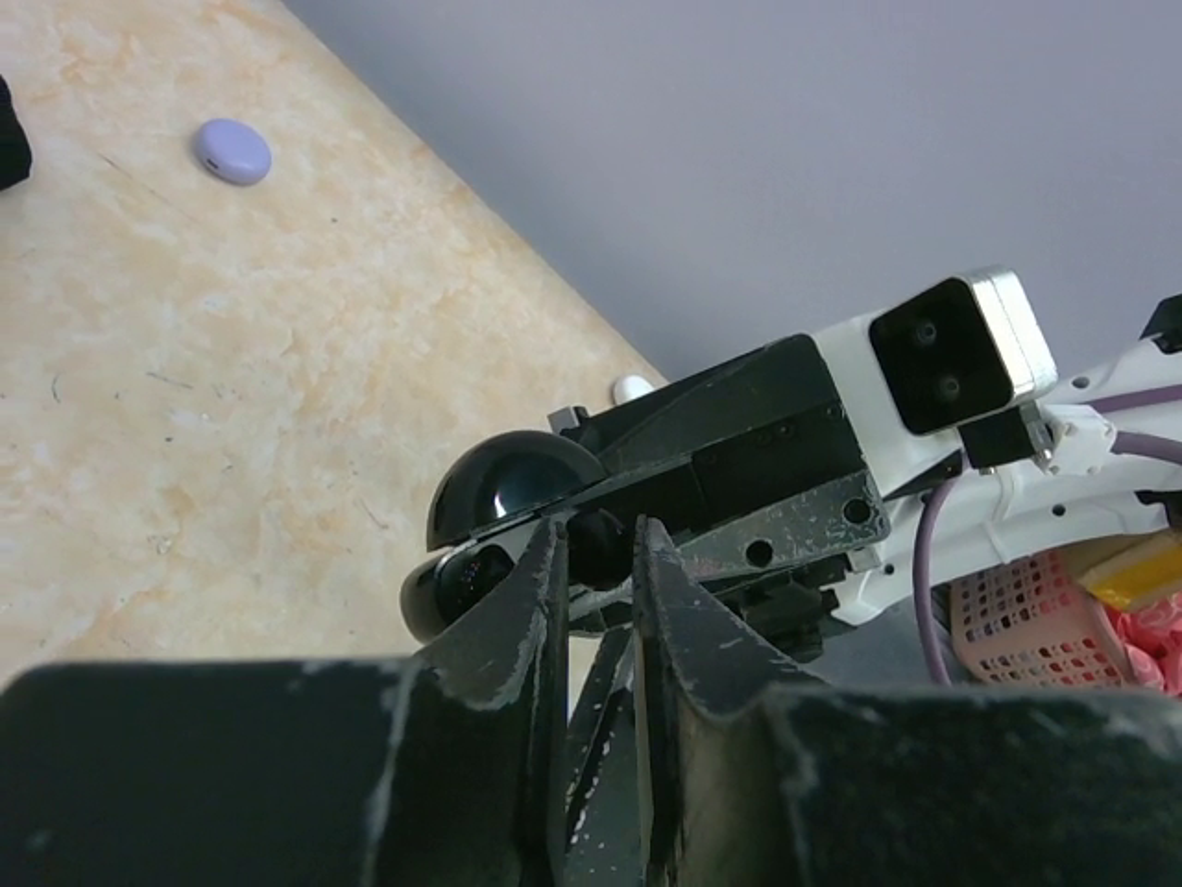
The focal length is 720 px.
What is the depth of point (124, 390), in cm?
39.9
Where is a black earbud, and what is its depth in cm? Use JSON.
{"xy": [595, 549], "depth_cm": 15.0}
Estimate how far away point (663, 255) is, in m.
0.73
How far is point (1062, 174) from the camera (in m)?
0.58
